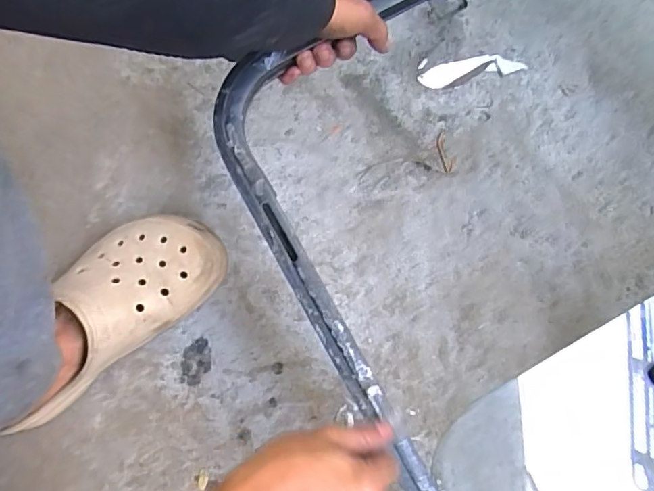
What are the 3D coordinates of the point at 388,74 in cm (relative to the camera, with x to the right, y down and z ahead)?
(6.5, -18.2, 54.9)

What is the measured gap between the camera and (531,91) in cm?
54.9

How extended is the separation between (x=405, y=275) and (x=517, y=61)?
26.5 centimetres

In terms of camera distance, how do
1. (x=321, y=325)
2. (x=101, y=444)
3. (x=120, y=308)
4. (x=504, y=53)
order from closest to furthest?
(x=321, y=325) < (x=120, y=308) < (x=101, y=444) < (x=504, y=53)

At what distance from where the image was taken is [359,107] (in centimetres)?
54.4

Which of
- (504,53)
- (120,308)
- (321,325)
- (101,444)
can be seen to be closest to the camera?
(321,325)

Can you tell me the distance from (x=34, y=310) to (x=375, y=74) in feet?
1.280

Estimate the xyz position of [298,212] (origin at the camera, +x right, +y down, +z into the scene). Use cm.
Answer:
(-2.8, -3.3, 52.2)

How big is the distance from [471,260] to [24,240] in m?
0.380

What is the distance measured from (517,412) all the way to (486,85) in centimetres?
33.6

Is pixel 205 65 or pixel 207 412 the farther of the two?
pixel 205 65

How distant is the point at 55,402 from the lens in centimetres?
45.2

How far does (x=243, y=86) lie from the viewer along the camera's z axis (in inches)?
15.51

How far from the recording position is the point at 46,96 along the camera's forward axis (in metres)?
0.558

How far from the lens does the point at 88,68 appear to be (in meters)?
0.551

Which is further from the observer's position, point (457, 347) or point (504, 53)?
point (504, 53)

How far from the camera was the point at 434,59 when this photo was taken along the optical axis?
55.4 cm

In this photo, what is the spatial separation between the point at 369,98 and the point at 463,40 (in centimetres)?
12.2

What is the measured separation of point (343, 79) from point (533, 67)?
0.670 ft

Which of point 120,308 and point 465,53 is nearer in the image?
point 120,308

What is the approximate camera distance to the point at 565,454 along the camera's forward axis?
406 mm

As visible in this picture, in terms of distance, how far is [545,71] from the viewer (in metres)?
0.551

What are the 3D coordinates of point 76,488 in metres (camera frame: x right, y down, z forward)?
(-0.231, 0.224, 0.476)
